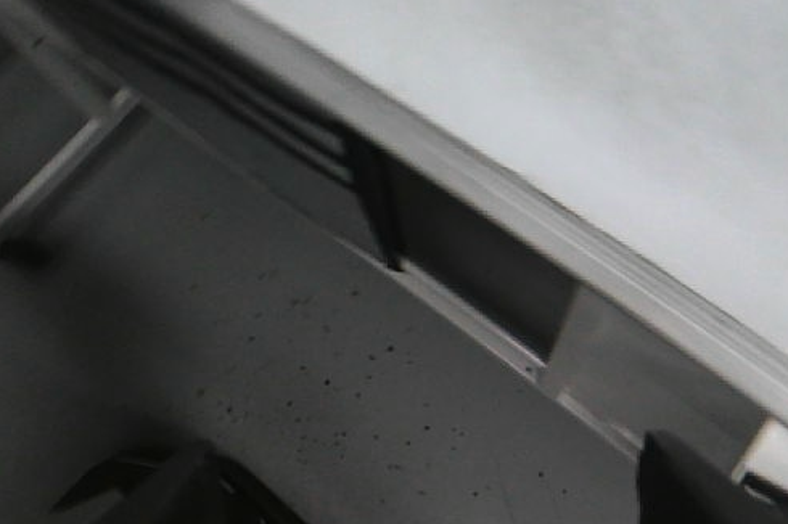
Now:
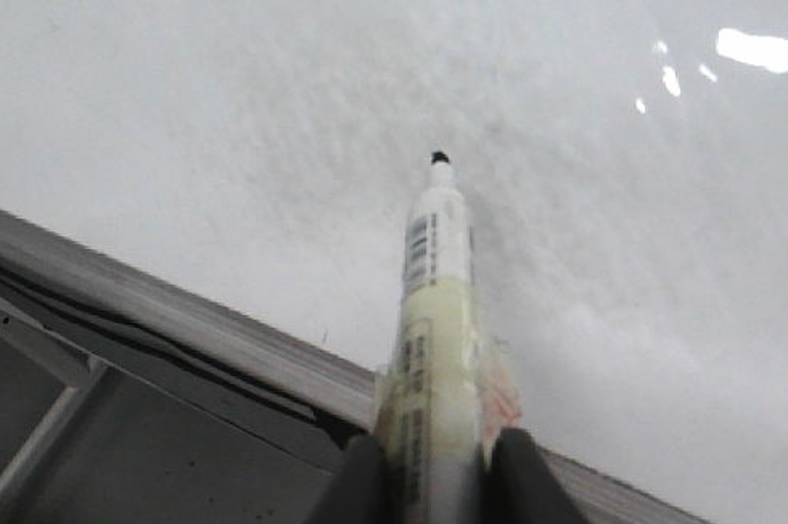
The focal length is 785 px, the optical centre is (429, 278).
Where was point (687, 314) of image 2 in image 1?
[738, 115]
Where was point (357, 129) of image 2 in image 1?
out of view
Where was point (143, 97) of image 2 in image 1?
out of view
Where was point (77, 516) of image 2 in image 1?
[92, 243]
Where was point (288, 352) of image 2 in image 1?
[357, 96]
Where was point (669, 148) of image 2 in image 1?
out of view
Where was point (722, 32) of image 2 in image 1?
out of view
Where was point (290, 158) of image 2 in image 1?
out of view
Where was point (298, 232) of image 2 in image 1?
out of view
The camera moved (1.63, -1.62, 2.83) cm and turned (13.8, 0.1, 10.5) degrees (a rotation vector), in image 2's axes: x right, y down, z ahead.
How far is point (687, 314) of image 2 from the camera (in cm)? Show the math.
Match in image 1: (738, 115)
Lens distortion: small
Without the rotation = (738, 115) rotated by (-13.8, -0.1, -10.5) degrees = (711, 254)
Parallax in y = 254 − 314 = -60 px
Pixels from centre = 254 − 278 = -24 px
Depth = (focal length × move down − pixels from centre × move ahead) / parallax = (785 × (-1.62) − (-24) × 2.83) / (-60) = (-1271.7 − (-67.92)) / (-60) = -1203.78 / (-60) = 20.1 cm
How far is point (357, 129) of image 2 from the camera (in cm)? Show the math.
Match in image 1: out of view, so can't triangulate
Depth by eye ≈ 23.6 cm
